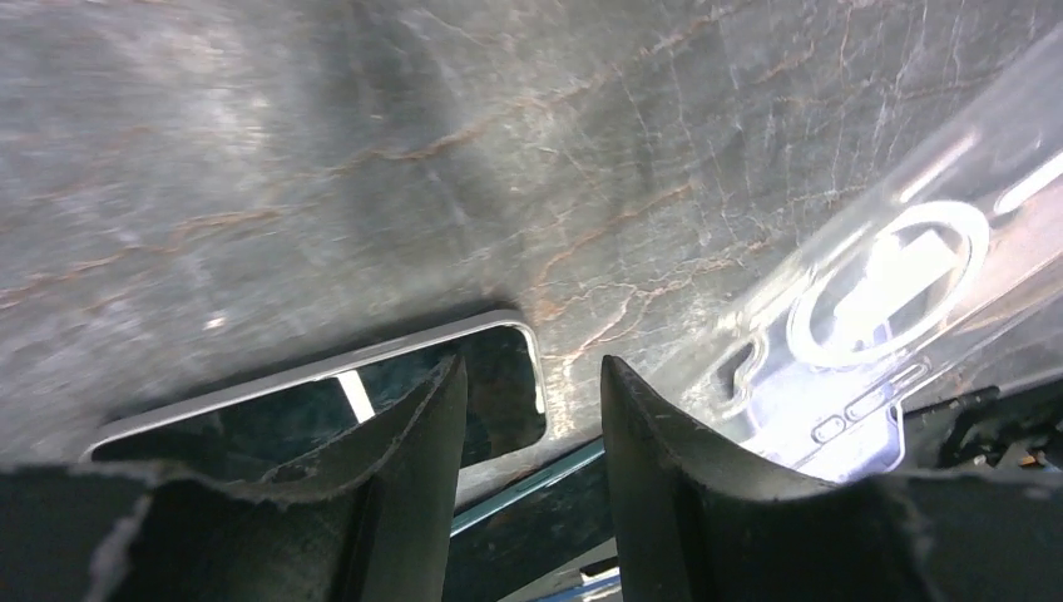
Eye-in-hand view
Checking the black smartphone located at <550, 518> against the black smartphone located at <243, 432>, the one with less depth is the black smartphone located at <243, 432>.
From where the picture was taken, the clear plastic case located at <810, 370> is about 0.259 metres away.
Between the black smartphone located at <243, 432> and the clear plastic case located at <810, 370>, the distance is 0.242 metres.
